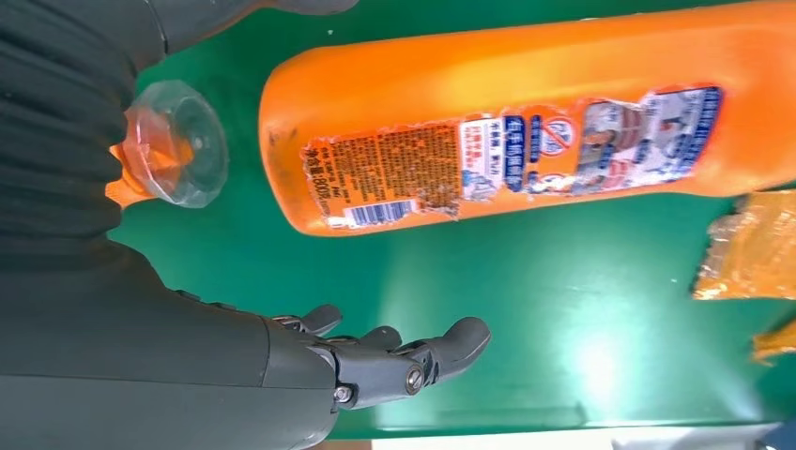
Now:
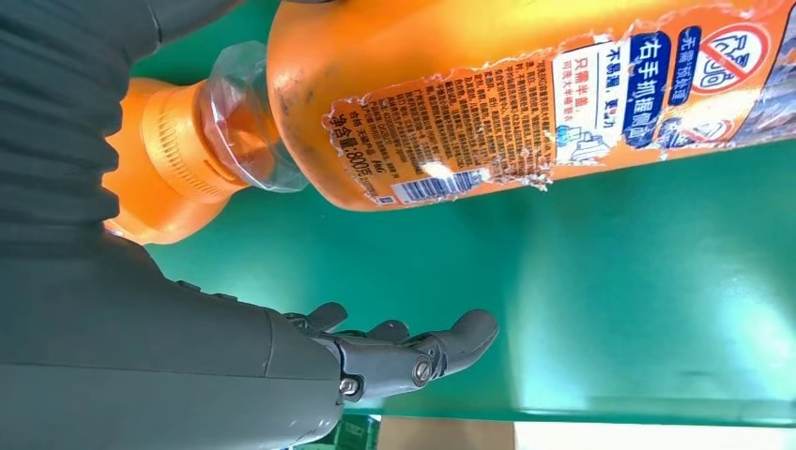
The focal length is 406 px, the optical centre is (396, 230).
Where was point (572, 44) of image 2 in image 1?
[470, 117]
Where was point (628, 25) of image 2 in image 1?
[501, 109]
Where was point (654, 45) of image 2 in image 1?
[517, 123]
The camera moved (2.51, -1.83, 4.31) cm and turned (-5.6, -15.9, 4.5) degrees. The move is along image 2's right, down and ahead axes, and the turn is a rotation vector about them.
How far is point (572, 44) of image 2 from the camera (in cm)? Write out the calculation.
Match in image 1: (470, 117)
Lens distortion: small
Corrected for the turn = (470, 117) rotated by (5.6, 15.9, -4.5) degrees = (589, 48)
Shift in x = 589 − 572 = 17 px
Pixels from centre = 589 − 396 = 193 px
Depth = (focal length × move right − pixels from centre × move ahead) ÷ shift = (406 × 2.51 − 193 × 4.31) ÷ 17 = (1019.06 − 831.83) ÷ 17 = 187.23 ÷ 17 = 11.0 cm
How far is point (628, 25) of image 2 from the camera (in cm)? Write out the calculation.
Match in image 1: (501, 109)
Lens distortion: small
Corrected for the turn = (501, 109) rotated by (5.6, 15.9, -4.5) degrees = (627, 32)
Shift in y = 32 − 25 = 7 px, too small to triangulate
Depth by eye ≈ 9.8 cm
